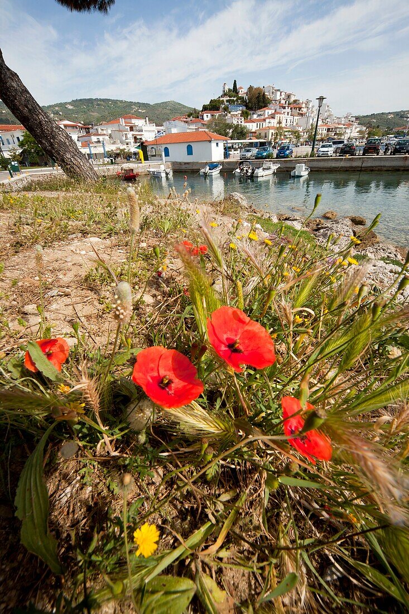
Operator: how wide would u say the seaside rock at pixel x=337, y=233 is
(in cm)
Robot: About 55.0 centimetres, judging by the image.
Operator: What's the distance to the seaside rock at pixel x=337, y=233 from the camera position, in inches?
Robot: Estimated at 174.4 inches.
